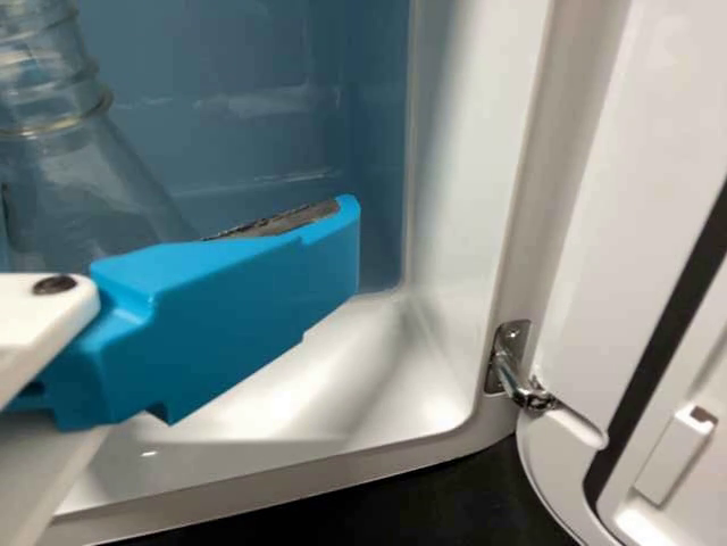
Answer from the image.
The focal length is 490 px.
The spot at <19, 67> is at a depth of 13.6 centimeters.
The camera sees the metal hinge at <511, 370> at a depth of 16.5 centimeters.
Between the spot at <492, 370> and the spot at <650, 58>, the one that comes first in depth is the spot at <650, 58>.
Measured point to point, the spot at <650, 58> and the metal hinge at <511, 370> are 10.0 centimeters apart.
